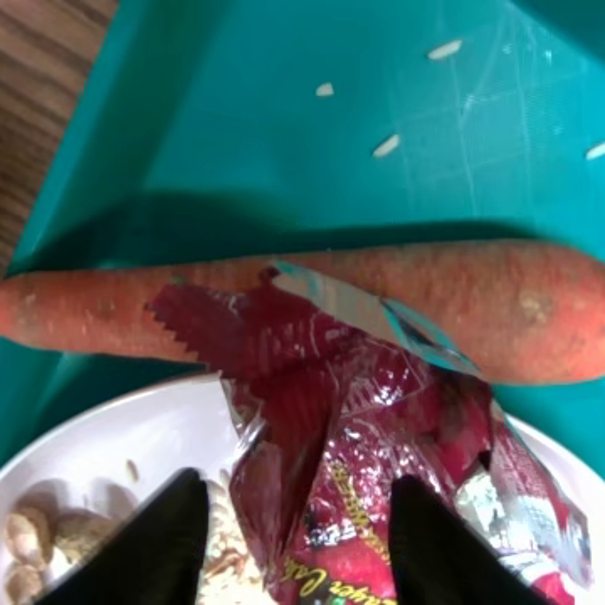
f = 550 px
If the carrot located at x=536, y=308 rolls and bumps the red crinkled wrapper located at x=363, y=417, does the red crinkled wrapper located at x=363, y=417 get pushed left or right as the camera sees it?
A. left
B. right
A

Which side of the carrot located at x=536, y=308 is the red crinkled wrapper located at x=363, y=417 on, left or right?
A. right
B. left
B

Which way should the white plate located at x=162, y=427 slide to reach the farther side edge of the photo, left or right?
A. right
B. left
A

